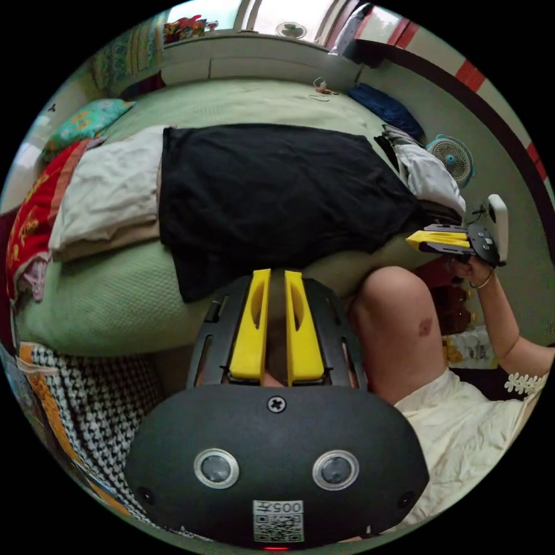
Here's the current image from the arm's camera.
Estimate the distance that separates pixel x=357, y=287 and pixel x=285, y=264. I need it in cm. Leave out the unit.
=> 20.5
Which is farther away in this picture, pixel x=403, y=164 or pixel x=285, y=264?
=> pixel x=403, y=164
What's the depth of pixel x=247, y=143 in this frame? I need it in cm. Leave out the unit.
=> 30.9
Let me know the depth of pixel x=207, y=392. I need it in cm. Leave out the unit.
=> 4.8
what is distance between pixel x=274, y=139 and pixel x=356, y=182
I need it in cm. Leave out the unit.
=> 24.8
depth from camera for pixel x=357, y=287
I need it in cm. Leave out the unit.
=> 37.2
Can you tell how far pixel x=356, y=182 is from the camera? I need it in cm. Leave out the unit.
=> 35.4
